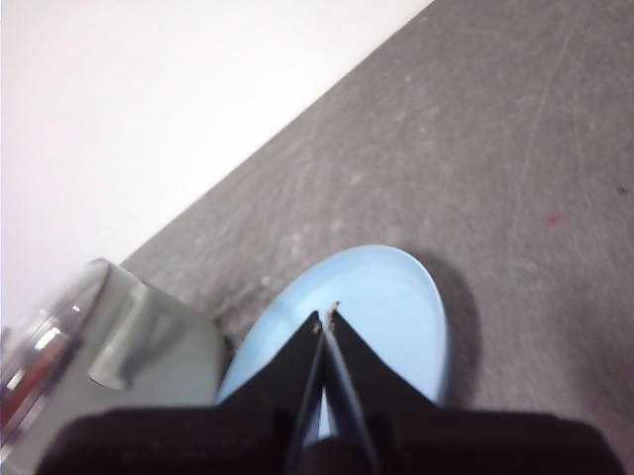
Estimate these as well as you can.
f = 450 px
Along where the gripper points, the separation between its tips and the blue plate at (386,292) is 16.6 cm.
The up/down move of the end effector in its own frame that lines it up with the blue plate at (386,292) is 8.0 cm down.
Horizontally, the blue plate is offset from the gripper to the right.
